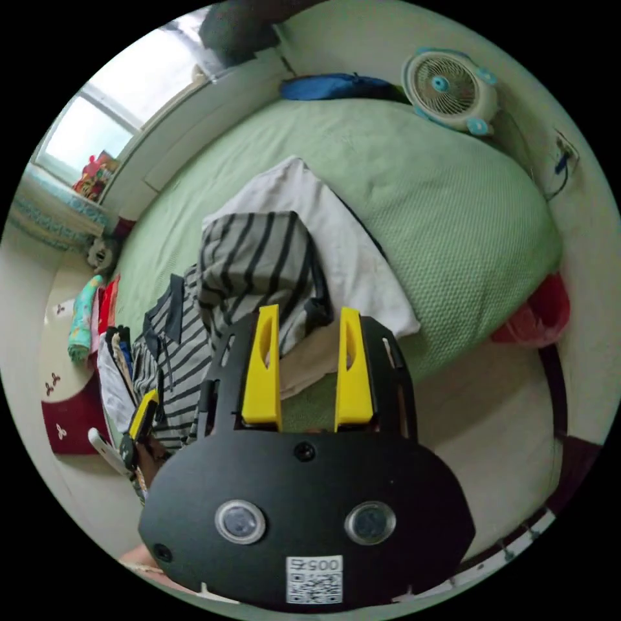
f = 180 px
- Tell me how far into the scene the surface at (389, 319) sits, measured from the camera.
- 203 millimeters
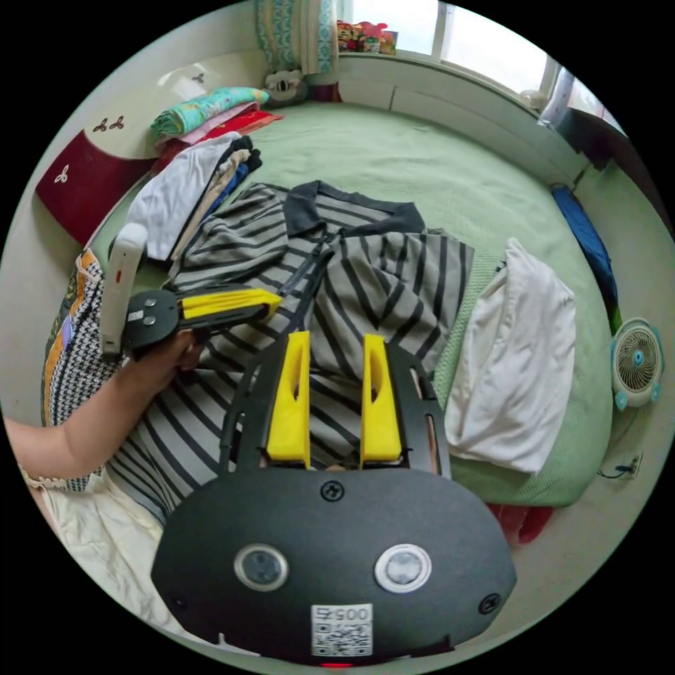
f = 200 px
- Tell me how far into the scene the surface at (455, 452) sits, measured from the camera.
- 210 millimeters
